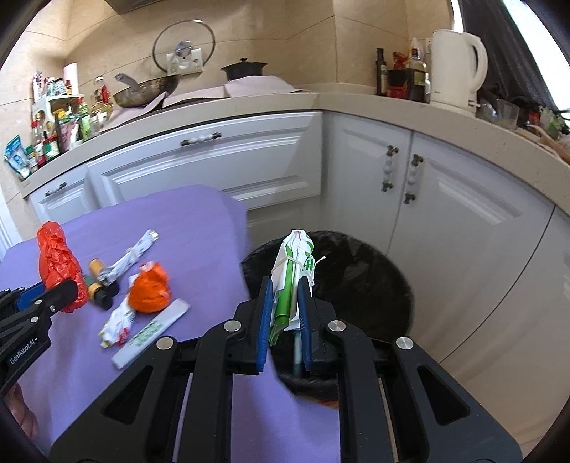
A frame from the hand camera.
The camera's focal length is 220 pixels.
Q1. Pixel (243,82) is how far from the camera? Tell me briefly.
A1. The camera's distance to pixel (243,82) comes out to 67.7 cm.

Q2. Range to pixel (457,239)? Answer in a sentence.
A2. The estimated depth of pixel (457,239) from the camera is 34.0 cm.

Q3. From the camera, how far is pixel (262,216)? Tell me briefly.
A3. The camera sees pixel (262,216) at a depth of 82.4 cm.

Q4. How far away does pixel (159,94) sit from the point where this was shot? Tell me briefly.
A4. The z-distance from the camera to pixel (159,94) is 61.7 cm.

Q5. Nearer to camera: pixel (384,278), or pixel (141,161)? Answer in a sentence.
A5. Between pixel (384,278) and pixel (141,161), the one closer to the camera is pixel (384,278).

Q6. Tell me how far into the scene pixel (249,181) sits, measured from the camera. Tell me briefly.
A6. Pixel (249,181) is at a depth of 68.2 cm.

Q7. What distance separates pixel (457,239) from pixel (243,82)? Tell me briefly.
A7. As the crow flies, pixel (457,239) to pixel (243,82) is 83.2 cm.

